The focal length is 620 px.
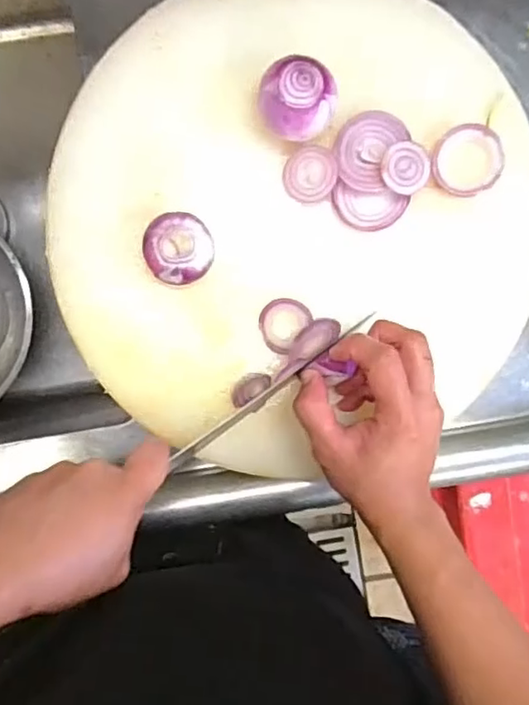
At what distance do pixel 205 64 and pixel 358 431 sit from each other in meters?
0.281

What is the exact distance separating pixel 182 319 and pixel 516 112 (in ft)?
0.930

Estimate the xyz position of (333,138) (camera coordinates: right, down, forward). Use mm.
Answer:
(50, -155, 461)

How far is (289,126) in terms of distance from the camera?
0.427 metres

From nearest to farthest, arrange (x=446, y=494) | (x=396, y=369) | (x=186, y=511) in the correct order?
(x=396, y=369)
(x=186, y=511)
(x=446, y=494)

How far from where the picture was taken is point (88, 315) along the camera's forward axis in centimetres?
44.7

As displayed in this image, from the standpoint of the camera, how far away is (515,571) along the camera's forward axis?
32.35 inches

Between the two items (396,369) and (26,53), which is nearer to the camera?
(396,369)

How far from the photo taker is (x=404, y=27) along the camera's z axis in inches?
17.72

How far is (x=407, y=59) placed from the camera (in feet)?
1.481

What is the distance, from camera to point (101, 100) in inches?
17.29

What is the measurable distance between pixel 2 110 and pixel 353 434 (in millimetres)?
799

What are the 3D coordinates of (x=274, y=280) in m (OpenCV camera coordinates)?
(0.007, -0.054, 0.472)

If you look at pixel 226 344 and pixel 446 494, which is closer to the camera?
pixel 226 344

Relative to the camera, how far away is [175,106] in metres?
0.452

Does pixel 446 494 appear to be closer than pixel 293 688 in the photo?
No

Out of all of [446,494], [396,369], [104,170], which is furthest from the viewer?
[446,494]

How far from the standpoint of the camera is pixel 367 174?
448 mm

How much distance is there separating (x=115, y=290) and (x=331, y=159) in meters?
0.182

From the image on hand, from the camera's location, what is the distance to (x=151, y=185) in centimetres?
45.5

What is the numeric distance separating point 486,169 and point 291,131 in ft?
0.476

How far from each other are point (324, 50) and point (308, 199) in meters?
0.104

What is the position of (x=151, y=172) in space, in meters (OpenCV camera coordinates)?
(-0.082, -0.130, 0.454)
